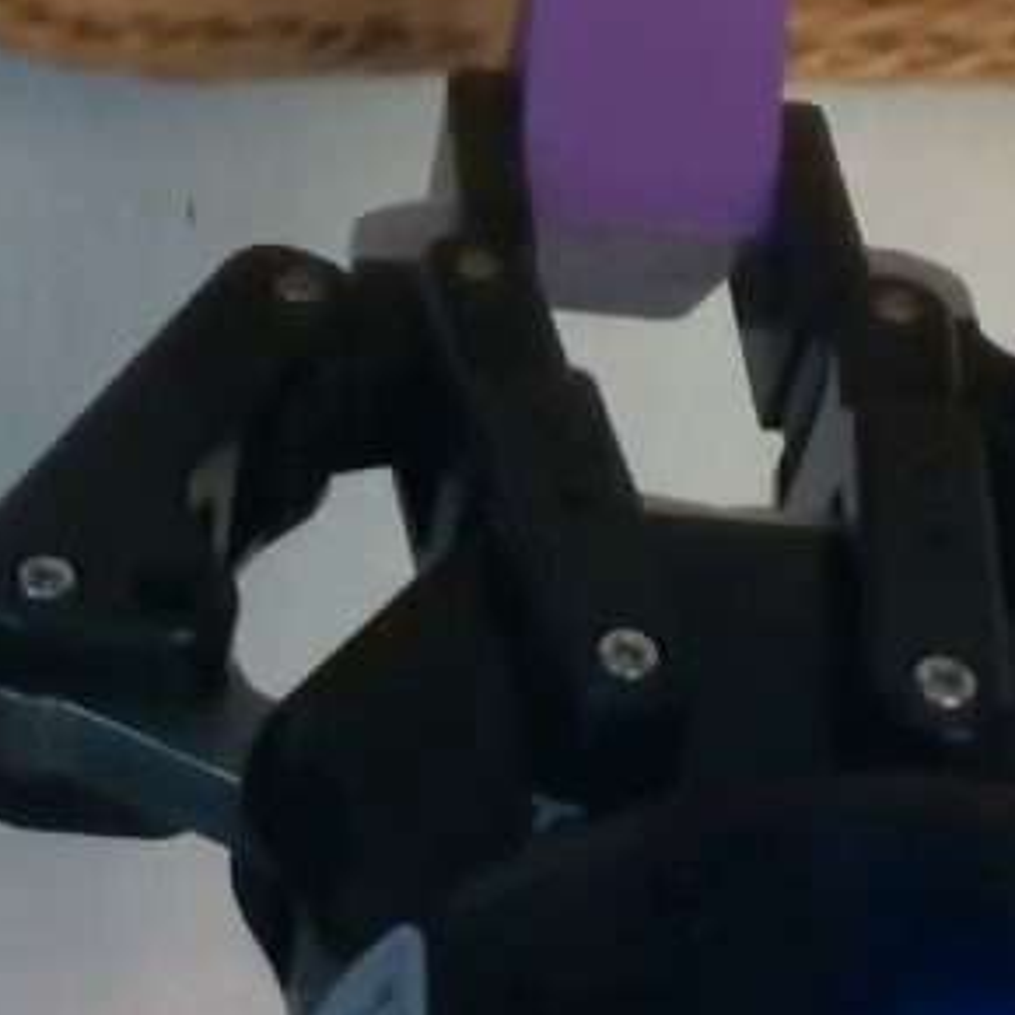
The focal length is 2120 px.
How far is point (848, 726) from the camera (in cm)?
13.9
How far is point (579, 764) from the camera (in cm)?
13.6
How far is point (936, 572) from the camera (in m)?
0.147
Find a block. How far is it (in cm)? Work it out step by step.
Position in the image: (652, 85)
Edge pixels: (518, 86), (780, 100)
Size in the image = √((780 − 518)² + (100 − 86)²) = 262 px
Real size ≈ 2.6 cm
Depth = focal length × real size / size in the image = 2120 × 2.6 / 262 = 21.0 cm
